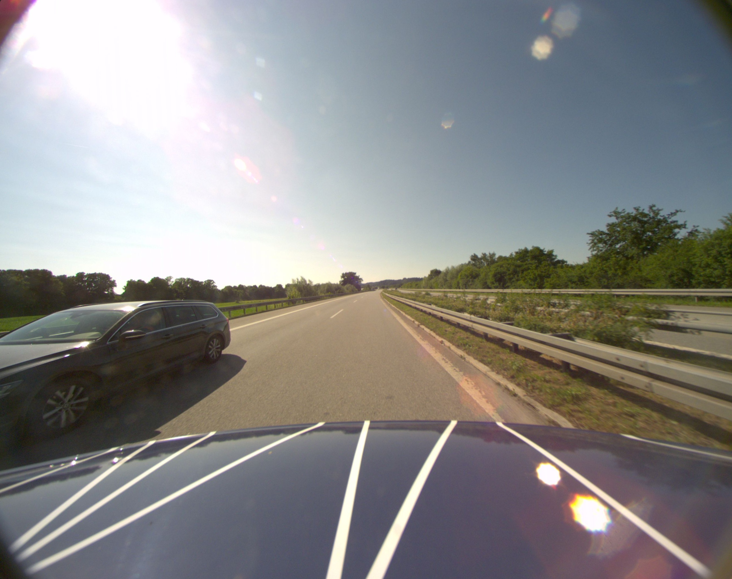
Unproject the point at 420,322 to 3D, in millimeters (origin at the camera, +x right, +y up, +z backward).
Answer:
(2365, -1319, -11452)

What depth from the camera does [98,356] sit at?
340 cm

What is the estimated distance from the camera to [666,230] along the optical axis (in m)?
26.8

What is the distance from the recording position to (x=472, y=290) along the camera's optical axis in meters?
40.5

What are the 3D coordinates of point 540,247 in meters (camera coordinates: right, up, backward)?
(43.68, 11.28, -64.68)

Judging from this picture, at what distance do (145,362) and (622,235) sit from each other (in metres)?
46.6

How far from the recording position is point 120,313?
4566 mm

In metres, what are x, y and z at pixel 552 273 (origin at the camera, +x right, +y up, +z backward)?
(20.53, 2.12, -28.46)

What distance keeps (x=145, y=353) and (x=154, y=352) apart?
5.7 inches

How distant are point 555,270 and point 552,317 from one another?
1145 inches

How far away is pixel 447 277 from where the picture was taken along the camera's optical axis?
66079mm

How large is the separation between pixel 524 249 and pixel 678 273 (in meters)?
63.3

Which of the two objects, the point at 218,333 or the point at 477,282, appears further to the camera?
the point at 477,282

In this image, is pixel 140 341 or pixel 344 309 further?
pixel 344 309

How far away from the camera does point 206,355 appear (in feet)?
17.6

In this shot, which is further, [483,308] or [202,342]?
[483,308]

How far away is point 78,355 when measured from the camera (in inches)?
136

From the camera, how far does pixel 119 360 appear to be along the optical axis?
358 centimetres

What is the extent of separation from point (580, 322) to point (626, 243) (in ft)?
119

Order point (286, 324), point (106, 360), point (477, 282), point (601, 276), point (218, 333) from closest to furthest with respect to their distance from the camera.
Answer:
point (106, 360) < point (218, 333) < point (286, 324) < point (601, 276) < point (477, 282)

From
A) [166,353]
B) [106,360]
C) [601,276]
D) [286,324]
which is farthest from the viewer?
[601,276]

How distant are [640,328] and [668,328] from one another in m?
0.34

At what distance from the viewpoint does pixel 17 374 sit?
2936 mm
